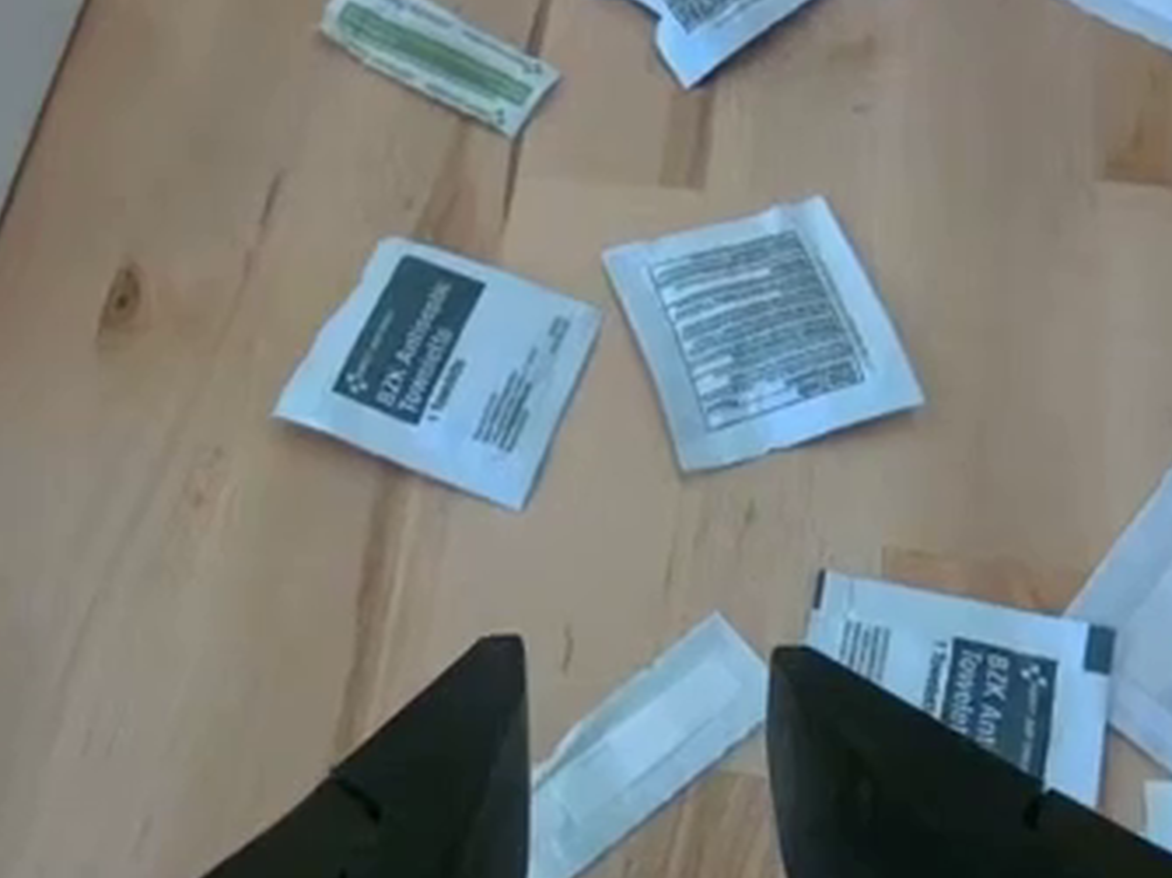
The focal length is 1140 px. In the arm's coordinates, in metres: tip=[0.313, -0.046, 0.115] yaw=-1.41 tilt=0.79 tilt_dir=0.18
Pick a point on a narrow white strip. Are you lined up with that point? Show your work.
Narrow white strip: pixel (631, 750)
Spot straight below the gripper: (622, 850)
Gap right in the picture ≈ 0.002 m
Gap up in the picture ≈ 0.018 m
Picture right, in the arm's axes = (cos(yaw), sin(yaw)) = (cos(-1.41), sin(-1.41)) = (0.160, -0.987)
Picture up, in the arm's axes = (-sin(yaw), cos(yaw)) = (0.987, 0.160)
Move = gap right * picture right + gap up * picture up = 0.002 * (0.160, -0.987) + 0.018 * (0.987, 0.160) = (0.018, 0.001) m
Target = tip + move = (0.313, -0.046) + (0.018, 0.001) = (0.331, -0.045) m
Length of the move = sqrt(0.018^2 + 0.001^2) = 0.018 m
Lined up (within 0.02 m)? 0.018 < 0.02, so yes
